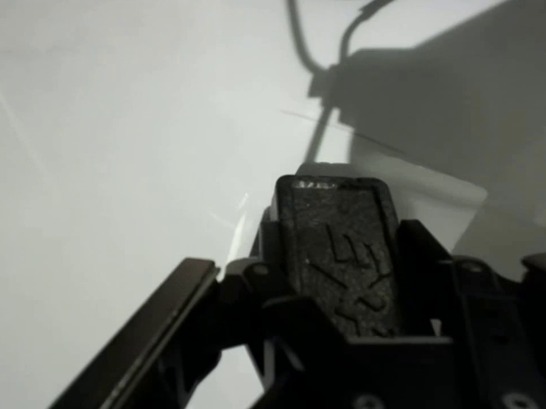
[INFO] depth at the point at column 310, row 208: 16 cm
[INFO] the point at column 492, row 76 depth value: 30 cm
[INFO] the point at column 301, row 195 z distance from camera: 17 cm
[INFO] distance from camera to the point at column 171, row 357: 9 cm
